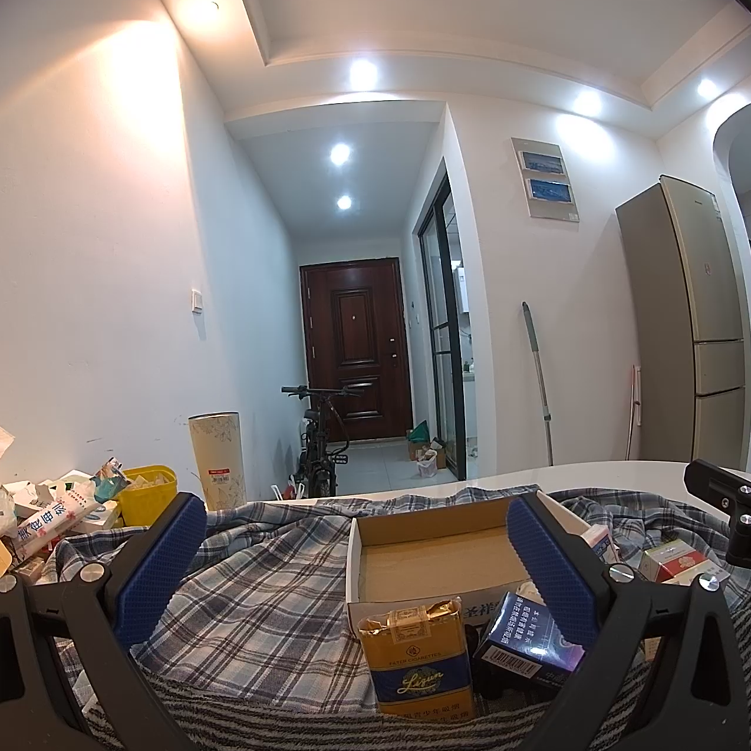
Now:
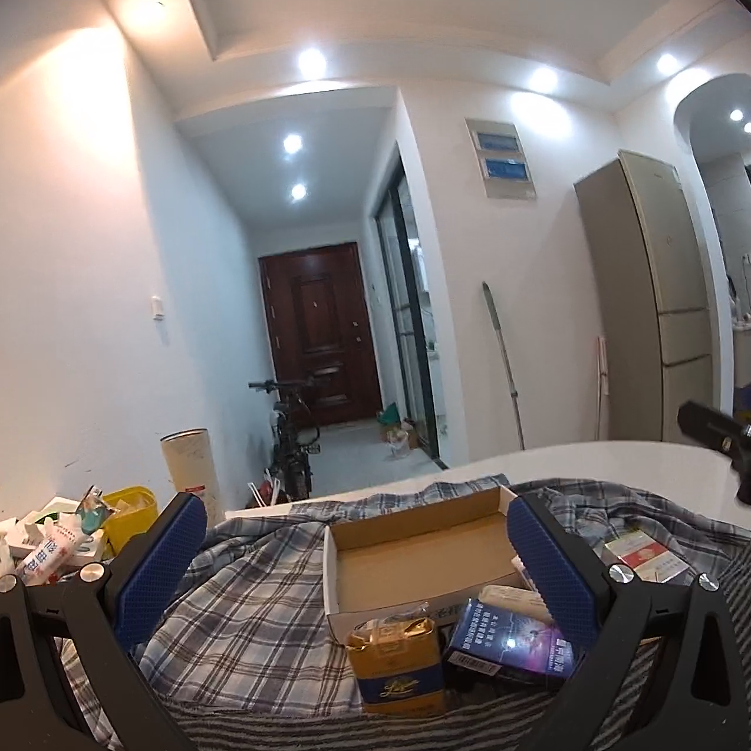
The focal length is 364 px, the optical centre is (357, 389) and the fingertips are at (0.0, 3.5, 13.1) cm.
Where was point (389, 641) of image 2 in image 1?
[408, 623]
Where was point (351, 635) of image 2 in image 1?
[366, 619]
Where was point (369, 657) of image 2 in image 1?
[385, 643]
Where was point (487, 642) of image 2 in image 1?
[527, 639]
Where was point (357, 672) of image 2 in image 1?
[371, 662]
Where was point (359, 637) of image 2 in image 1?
[374, 621]
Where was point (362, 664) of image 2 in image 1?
[376, 651]
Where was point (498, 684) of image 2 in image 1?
[532, 691]
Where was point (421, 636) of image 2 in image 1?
[445, 619]
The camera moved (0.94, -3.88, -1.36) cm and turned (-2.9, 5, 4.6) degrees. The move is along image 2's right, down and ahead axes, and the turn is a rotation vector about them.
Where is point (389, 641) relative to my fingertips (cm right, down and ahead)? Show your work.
Same point in image 1: (408, 623)
Lens distortion: too large to triangulate
Estimated depth: about 17.8 cm
Right of the camera: about 1.9 cm
Down from the camera: about 15.0 cm
Offset = (right, down, depth) - fingertips = (1.9, 15.0, 17.8) - (0.0, 3.5, 13.1) = (1.9, 11.5, 4.7) cm
Between the fingers? no
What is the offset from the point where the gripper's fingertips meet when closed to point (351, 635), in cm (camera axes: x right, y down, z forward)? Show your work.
Same point in image 1: (366, 619)
Lens distortion: too large to triangulate
Estimated depth: about 19.1 cm
Right of the camera: about -0.4 cm
Down from the camera: about 15.5 cm
Offset = (right, down, depth) - fingertips = (-0.4, 15.5, 19.1) - (0.0, 3.5, 13.1) = (-0.4, 12.0, 6.0) cm
Between the fingers? no
